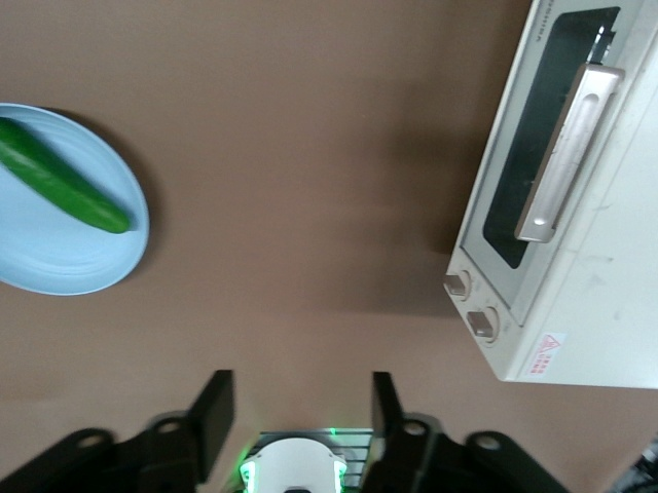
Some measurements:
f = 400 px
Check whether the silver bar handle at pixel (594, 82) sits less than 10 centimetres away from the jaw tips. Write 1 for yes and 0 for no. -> 0
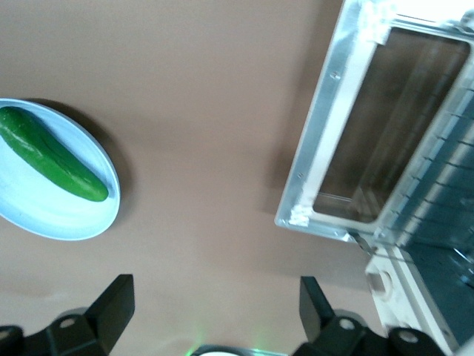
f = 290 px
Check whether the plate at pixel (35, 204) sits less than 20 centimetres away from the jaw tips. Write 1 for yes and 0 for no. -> 0
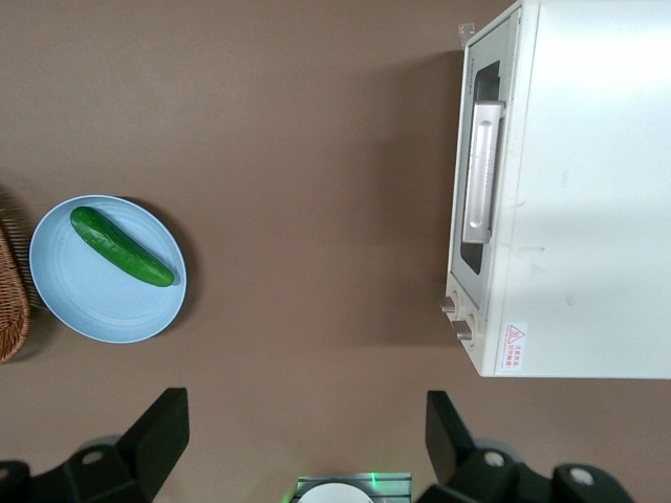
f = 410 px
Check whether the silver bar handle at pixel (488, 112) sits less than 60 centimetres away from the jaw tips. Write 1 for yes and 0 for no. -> 1
